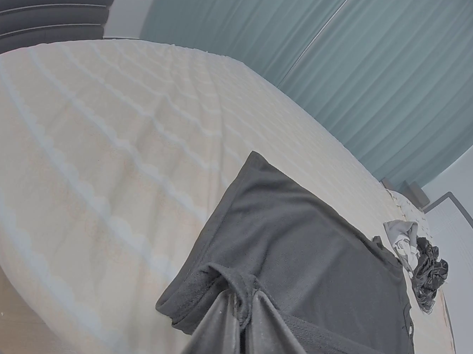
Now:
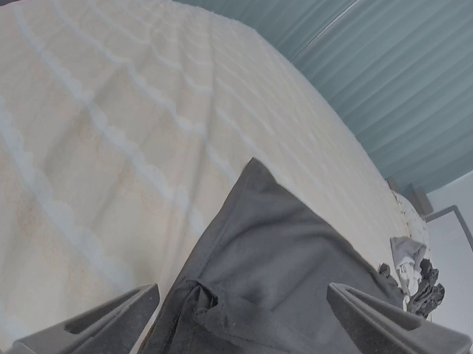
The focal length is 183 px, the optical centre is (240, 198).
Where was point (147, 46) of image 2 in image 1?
[172, 84]
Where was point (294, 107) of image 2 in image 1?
[281, 122]
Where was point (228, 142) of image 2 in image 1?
[236, 143]
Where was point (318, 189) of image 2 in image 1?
[305, 176]
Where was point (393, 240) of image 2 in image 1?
[386, 224]
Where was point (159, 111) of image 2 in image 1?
[192, 125]
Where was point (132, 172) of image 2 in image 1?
[184, 154]
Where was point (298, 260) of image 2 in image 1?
[291, 211]
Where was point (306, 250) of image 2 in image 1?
[297, 207]
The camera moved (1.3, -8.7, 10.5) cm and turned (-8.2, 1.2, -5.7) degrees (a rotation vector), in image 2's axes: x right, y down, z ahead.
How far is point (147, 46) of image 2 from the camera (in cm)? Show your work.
In image 1: (172, 84)
Lens distortion: too large to triangulate
Estimated depth ≈ 22.1 cm
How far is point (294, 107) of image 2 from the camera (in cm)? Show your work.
In image 1: (281, 122)
Lens distortion: too large to triangulate
Estimated depth ≈ 48.5 cm
